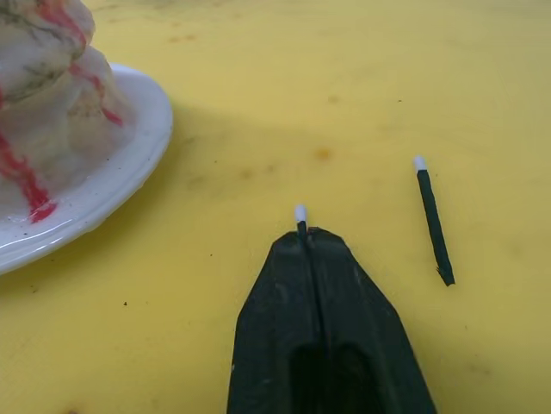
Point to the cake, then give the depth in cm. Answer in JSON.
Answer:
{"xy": [52, 111], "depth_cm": 9.5}

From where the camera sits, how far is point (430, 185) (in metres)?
0.115

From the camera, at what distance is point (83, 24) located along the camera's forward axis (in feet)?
0.332

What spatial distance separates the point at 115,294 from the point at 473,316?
9.7 cm

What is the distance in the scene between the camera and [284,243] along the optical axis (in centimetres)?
8.8

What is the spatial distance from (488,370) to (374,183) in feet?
0.211

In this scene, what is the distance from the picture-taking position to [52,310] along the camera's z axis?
3.64 inches

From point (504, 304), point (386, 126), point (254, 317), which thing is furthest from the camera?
point (386, 126)

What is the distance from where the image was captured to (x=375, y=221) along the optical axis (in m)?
0.108

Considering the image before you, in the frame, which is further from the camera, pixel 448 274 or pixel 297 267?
pixel 448 274

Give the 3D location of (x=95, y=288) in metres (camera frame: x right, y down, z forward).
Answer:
(-0.052, 0.024, 0.096)

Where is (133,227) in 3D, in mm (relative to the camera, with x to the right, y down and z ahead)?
(-48, 8, 111)

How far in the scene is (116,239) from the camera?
4.24 inches

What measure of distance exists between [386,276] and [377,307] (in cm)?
3.1

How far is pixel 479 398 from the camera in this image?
0.073 meters

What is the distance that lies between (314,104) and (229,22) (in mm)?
113

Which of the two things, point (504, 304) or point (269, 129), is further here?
point (269, 129)

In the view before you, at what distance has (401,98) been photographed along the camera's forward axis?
0.508 ft
